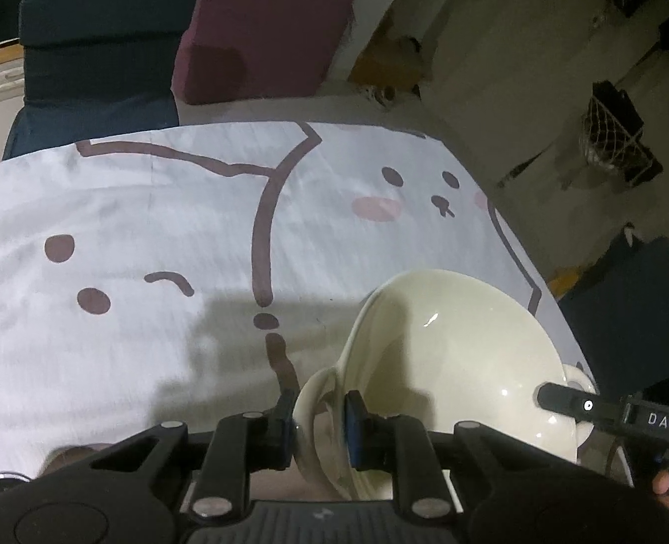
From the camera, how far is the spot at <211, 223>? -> It's 0.227 metres away.
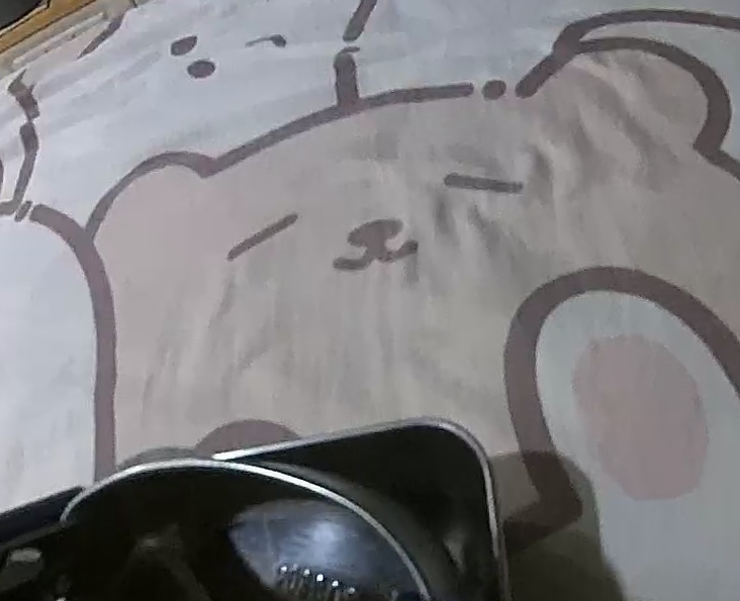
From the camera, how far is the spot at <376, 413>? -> It's 0.272 metres away.
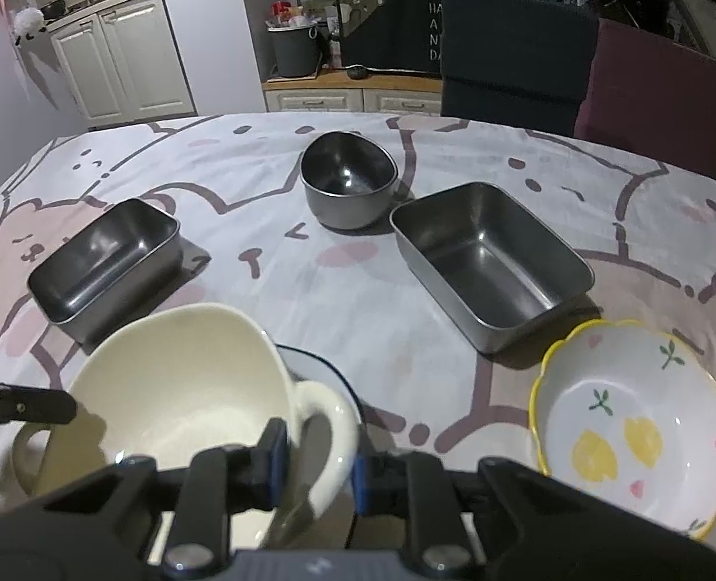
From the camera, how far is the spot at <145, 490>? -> It's 0.072 metres away.
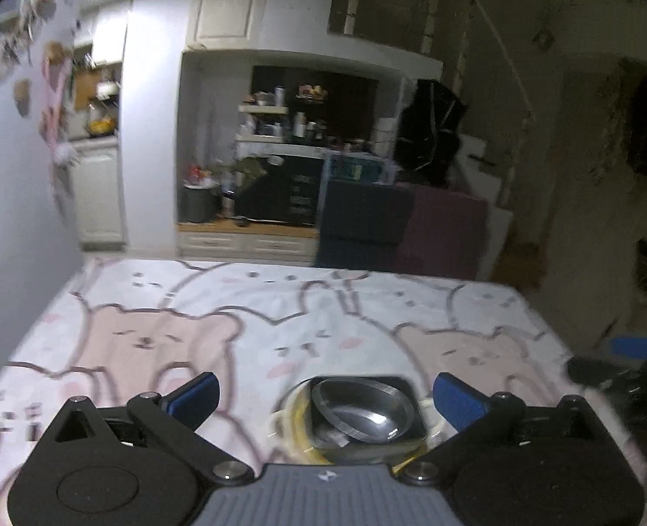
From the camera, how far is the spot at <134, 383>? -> It's 0.411 metres away.
